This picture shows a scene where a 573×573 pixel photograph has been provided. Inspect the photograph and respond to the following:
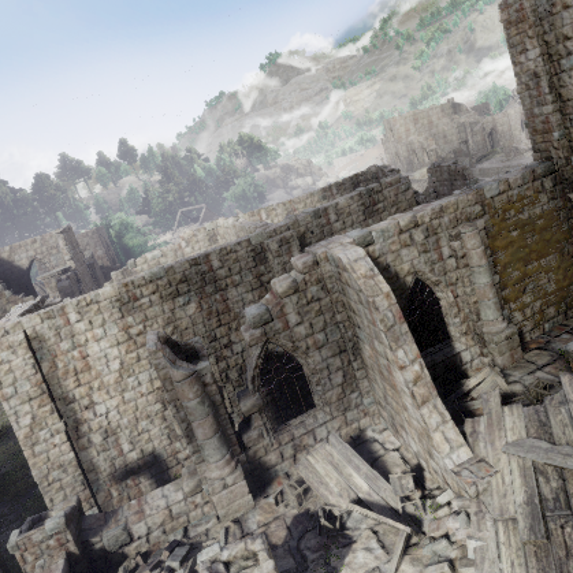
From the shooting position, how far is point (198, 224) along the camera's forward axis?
227 feet

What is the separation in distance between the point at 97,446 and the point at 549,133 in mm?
19483

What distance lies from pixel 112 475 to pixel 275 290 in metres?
9.09

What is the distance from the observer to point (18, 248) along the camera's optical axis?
103 feet

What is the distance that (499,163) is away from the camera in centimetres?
6363

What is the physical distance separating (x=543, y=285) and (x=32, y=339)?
17930 mm

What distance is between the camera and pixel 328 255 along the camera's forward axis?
12951 millimetres

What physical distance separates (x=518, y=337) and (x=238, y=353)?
34.1 feet

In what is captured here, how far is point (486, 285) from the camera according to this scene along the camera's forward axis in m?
14.5

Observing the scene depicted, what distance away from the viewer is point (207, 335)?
16661mm

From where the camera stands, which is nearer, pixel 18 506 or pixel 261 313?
pixel 261 313

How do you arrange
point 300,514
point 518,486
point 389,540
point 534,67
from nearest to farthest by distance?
point 518,486
point 389,540
point 300,514
point 534,67

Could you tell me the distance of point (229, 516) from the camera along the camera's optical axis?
43.0 ft

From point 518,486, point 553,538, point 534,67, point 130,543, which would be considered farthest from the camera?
point 534,67

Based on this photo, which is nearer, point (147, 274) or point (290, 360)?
point (147, 274)

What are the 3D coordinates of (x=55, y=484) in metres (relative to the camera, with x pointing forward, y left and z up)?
(15.66, 7.56, -6.40)

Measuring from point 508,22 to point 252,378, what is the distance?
15.1m

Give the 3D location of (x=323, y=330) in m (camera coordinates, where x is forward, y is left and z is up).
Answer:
(13.75, -1.17, -1.28)

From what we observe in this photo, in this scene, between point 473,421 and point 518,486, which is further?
point 473,421

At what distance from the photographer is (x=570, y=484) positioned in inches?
355

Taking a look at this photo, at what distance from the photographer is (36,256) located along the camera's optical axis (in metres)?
31.8

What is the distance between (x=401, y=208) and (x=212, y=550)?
44.8ft

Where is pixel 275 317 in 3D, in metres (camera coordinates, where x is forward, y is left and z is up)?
(13.23, 0.30, -0.86)
